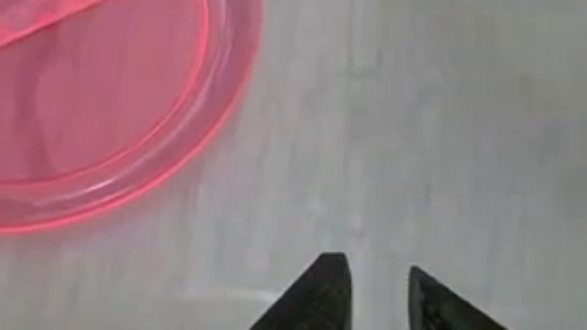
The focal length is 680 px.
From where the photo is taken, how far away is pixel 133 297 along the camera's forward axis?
20.4 cm

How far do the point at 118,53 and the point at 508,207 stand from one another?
14.0 centimetres

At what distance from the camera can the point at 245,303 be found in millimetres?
208

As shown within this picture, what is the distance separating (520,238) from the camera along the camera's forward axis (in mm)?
227

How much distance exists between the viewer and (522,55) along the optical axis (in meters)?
0.252

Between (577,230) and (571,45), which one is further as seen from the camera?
(571,45)

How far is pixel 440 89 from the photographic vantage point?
242 mm

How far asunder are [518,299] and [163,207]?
0.117 meters

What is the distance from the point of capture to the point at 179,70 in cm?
22.9

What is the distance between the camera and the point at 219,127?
224 millimetres

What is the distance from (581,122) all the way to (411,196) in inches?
2.85

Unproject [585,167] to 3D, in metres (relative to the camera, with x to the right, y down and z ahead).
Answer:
(0.103, 0.001, 0.240)

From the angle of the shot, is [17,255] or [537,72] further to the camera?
[537,72]

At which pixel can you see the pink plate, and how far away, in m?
[7, 11], 0.228 m

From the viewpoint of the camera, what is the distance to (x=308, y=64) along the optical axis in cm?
23.8

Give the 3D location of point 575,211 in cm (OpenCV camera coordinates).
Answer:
(9.7, 1.6, 23.3)

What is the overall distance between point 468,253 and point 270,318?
0.503 ft

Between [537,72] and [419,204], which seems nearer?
[419,204]
